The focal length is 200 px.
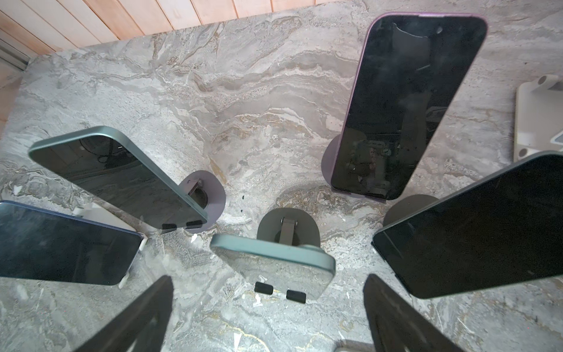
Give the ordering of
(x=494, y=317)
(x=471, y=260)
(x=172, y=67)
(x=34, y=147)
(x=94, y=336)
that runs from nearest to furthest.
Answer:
(x=94, y=336) < (x=34, y=147) < (x=471, y=260) < (x=494, y=317) < (x=172, y=67)

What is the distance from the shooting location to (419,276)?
0.671 feet

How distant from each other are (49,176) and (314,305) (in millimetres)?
505

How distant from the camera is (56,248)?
0.696 ft

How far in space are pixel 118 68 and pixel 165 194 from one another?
0.375 metres

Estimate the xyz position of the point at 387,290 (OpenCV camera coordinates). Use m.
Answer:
(0.041, 0.042, 0.081)

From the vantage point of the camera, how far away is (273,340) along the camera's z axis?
0.778 ft

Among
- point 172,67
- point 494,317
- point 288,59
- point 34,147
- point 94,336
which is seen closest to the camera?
point 94,336

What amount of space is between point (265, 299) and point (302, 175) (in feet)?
0.512

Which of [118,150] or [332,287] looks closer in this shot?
[118,150]

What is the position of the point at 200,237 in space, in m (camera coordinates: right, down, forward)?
(-0.116, 0.082, 0.276)

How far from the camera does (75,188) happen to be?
1.067 ft

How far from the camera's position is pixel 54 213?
20.7cm

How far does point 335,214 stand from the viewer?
0.858 feet

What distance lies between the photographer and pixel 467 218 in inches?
6.69

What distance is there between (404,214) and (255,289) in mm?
194

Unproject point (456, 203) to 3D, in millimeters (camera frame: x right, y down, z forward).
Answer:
(141, 20, 172)

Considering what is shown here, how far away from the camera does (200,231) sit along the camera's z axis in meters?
0.278

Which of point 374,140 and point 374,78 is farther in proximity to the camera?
point 374,140

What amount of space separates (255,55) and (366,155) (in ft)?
0.858

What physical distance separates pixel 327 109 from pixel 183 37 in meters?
0.315

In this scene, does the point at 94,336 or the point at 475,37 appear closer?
the point at 94,336

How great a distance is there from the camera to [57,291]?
11.22 inches
